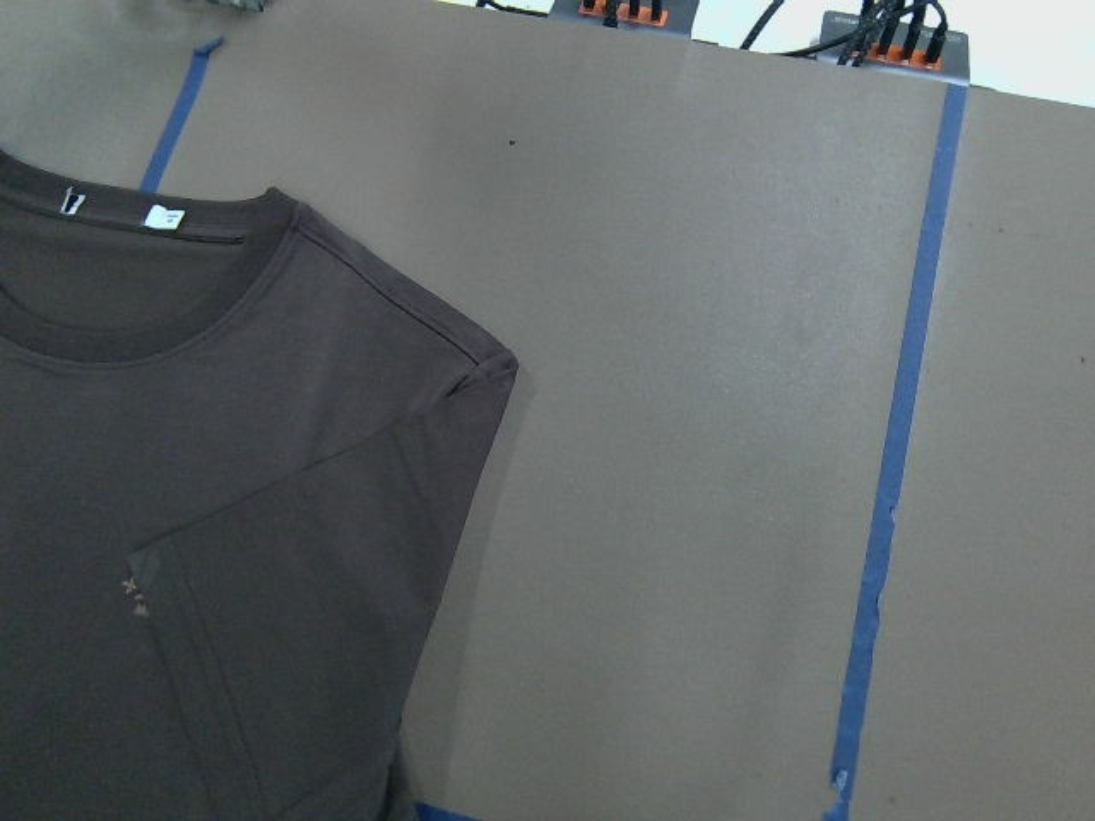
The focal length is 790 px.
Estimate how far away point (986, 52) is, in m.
0.490
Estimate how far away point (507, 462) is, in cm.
37.2
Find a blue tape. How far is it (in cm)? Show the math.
Pixel: (199, 60)
Edges: (143, 191), (210, 41)
Size in pixels = sqrt((210 - 143)^2 + (191 - 41)^2) = 164 px
Real size: about 9.6 cm
Depth = focal length * real size / size in pixels = 790 * 9.6 / 164 = 46.2 cm
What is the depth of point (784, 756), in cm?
33.1
